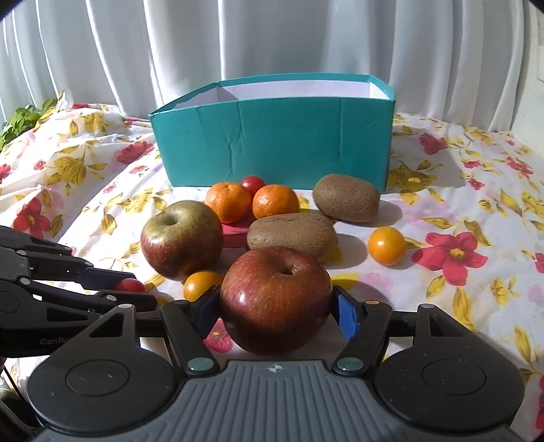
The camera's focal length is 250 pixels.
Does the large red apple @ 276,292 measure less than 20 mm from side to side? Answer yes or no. No.
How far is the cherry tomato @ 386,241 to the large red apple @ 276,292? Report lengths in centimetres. Approx. 11.4 cm.
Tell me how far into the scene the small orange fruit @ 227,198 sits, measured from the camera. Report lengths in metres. Approx. 0.237 m.
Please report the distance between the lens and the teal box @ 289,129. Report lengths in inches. Approx. 9.5 in.
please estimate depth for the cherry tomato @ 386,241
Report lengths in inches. Approx. 7.2 in.
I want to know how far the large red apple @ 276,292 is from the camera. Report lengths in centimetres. Approx. 11.1 cm.
